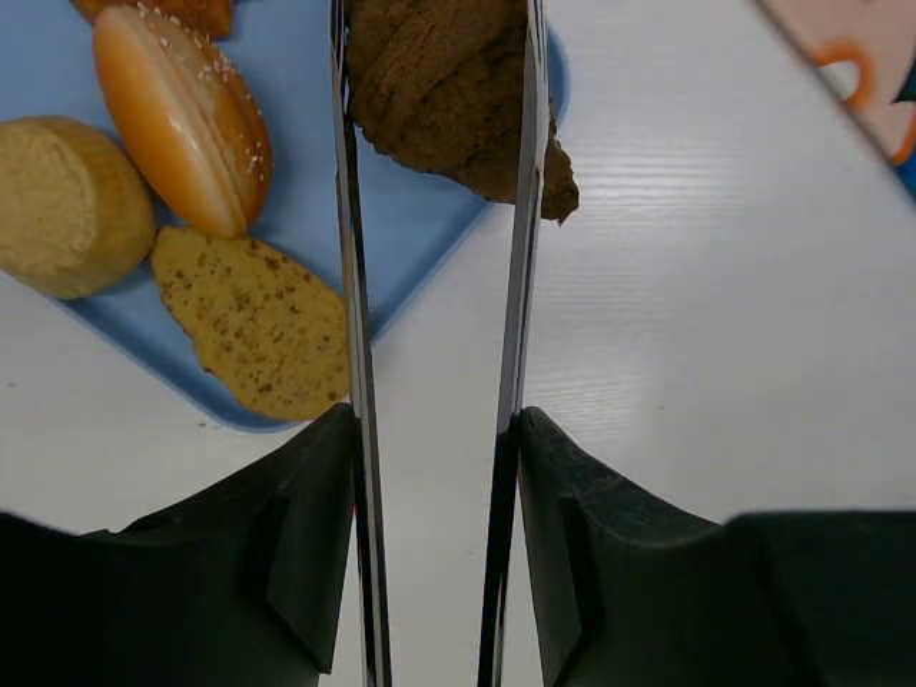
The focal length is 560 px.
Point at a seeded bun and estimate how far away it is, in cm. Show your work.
Location: (179, 108)
Edges: (127, 148), (244, 83)
Apparent span = √((244 − 127)² + (148 − 83)²) = 134 px
Actual span ≈ 4.8 cm
Distance from the camera = focal length × actual span / apparent span = 560 × 4.8 / 134 = 20.1 cm
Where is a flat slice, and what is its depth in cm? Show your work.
Location: (251, 322)
Edges: (202, 368), (299, 263)
Apparent span = √((299 − 202)² + (368 − 263)²) = 143 px
Actual span ≈ 6.1 cm
Distance from the camera = focal length × actual span / apparent span = 560 × 6.1 / 143 = 23.9 cm
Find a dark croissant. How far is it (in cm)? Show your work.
Location: (451, 86)
Edges: (354, 101), (521, 101)
Apparent span = 521 − 354 = 167 px
Actual span ≈ 5.2 cm
Distance from the camera = focal length × actual span / apparent span = 560 × 5.2 / 167 = 17.4 cm
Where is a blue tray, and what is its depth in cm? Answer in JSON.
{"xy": [417, 231], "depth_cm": 24.9}
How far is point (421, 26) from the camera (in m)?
0.159
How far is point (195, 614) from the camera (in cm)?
5.8
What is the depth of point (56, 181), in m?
0.196
